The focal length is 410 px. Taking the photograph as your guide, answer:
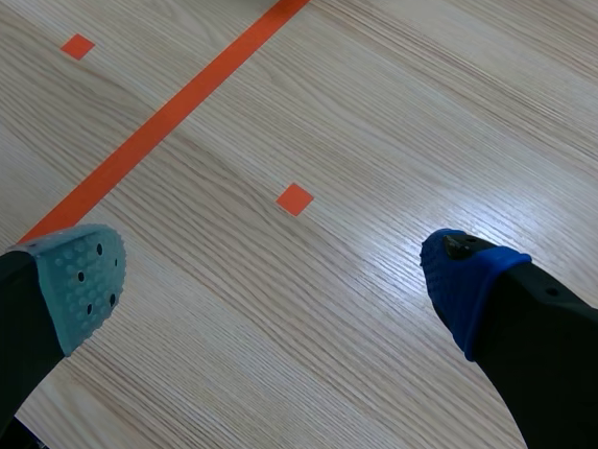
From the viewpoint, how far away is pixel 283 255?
281 millimetres

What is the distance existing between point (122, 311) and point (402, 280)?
0.185 m

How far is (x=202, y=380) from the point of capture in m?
0.248

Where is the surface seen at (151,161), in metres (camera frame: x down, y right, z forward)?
(-0.046, -0.107, 0.301)

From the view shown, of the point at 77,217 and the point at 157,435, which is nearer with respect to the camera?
the point at 157,435

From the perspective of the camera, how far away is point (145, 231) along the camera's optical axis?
281 millimetres

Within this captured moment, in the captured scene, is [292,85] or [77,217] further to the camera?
[292,85]

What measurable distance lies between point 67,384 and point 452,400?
0.236 m

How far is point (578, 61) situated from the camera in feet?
1.191

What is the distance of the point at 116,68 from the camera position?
0.329 metres

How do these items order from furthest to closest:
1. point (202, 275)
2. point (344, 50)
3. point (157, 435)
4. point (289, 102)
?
1. point (344, 50)
2. point (289, 102)
3. point (202, 275)
4. point (157, 435)

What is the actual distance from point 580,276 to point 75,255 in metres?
0.322

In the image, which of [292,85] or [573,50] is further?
[573,50]

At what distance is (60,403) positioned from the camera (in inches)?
9.41

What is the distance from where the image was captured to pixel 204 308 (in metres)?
0.264

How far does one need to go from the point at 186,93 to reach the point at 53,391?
225mm

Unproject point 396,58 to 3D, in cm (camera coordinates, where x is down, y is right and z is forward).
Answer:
(-14.3, 8.4, 35.1)

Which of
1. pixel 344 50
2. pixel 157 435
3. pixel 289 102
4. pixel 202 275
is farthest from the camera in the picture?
pixel 344 50

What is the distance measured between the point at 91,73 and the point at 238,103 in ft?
0.390

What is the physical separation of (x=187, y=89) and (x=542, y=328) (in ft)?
1.019

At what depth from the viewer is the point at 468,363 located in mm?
260

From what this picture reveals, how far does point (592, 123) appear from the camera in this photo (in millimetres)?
338

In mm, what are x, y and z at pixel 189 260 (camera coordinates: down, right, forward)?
(24, -73, 276)
